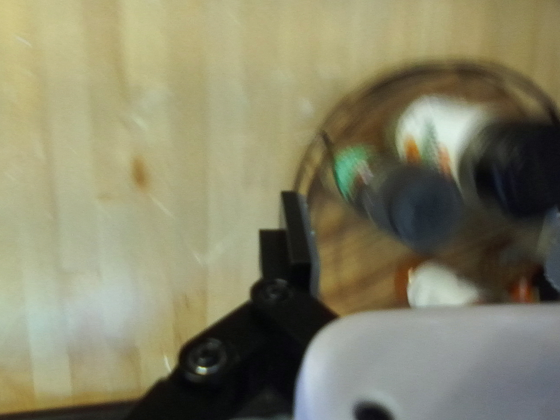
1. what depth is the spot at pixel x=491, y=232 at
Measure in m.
~0.409 m
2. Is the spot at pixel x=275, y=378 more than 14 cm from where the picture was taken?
no
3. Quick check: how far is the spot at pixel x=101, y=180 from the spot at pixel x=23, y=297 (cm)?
~11.0 cm
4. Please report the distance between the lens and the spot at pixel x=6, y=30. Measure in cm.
~28.7 cm
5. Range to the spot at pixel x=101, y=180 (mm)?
~330 mm
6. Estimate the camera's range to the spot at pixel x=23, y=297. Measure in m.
~0.339 m
